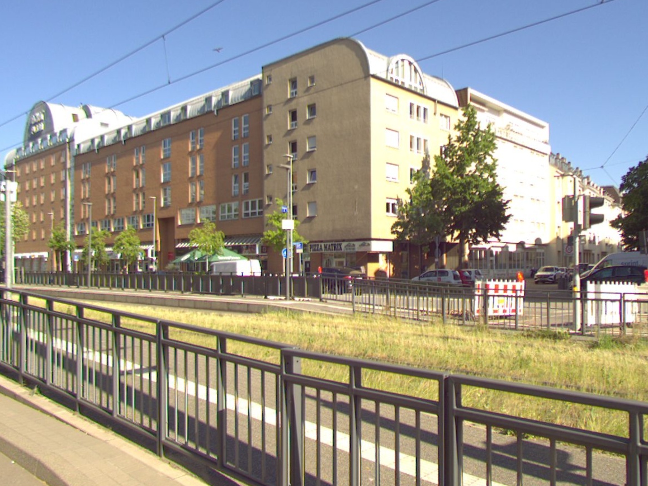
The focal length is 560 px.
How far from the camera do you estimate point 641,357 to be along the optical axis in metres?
8.29

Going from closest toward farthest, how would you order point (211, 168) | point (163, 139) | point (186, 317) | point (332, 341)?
point (332, 341), point (186, 317), point (211, 168), point (163, 139)

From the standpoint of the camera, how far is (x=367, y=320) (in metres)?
14.1

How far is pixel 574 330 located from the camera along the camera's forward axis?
1269cm

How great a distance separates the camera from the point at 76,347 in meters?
8.01

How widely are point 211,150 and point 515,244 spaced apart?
35.4 m

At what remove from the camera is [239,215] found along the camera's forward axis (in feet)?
182

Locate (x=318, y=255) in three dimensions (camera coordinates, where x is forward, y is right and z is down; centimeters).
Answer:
(4848, -45, 103)

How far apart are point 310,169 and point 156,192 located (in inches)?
1057

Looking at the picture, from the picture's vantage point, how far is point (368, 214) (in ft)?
141

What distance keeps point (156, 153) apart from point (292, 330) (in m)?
58.4

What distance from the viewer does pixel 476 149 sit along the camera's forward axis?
43.9m

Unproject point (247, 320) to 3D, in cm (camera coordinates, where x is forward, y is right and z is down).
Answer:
(1512, -205, 203)

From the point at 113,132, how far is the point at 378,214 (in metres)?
48.0

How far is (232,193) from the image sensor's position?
186ft

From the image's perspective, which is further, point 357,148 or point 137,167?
point 137,167

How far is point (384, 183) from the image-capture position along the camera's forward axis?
44.2 m

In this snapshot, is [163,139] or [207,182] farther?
[163,139]

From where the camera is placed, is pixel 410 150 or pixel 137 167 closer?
pixel 410 150

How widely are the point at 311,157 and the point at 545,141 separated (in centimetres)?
3721

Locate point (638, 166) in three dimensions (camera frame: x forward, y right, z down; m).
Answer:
(52.77, 30.47, -7.19)

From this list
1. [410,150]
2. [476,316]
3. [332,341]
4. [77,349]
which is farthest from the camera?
[410,150]

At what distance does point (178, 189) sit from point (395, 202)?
2877cm
